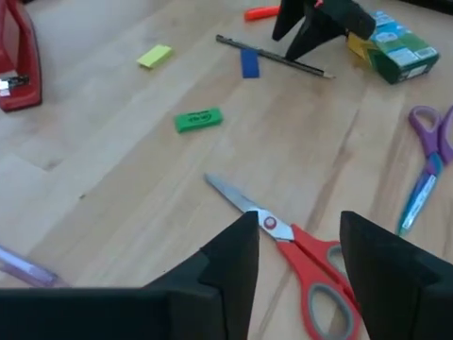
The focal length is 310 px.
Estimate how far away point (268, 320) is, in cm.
22.4
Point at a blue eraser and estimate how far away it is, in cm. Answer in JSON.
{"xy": [250, 72], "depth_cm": 37.9}
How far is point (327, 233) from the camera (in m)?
0.267
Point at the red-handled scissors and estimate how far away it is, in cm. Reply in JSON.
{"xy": [307, 251], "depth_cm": 24.8}
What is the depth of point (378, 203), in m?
0.289
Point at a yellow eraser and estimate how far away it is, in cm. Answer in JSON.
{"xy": [160, 52], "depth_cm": 38.5}
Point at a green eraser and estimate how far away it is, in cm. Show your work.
Location: (198, 119)
Edges: (176, 124), (221, 114)
Size in pixels = √((221 − 176)² + (124 − 114)²) = 46 px
Real size ≈ 4.8 cm
Depth = focal length × real size / size in pixels = 310 × 4.8 / 46 = 32.3 cm
